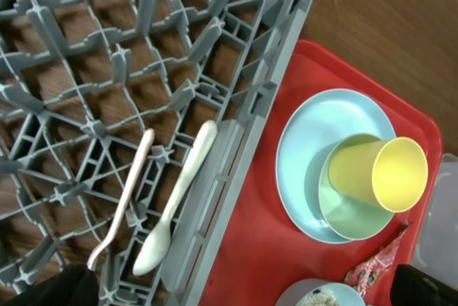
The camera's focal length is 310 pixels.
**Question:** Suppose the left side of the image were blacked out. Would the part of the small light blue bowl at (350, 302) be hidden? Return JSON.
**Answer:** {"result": "no"}

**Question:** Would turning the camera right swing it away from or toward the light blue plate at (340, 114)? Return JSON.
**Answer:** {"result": "toward"}

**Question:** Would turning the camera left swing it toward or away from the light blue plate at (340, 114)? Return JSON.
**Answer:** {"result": "away from"}

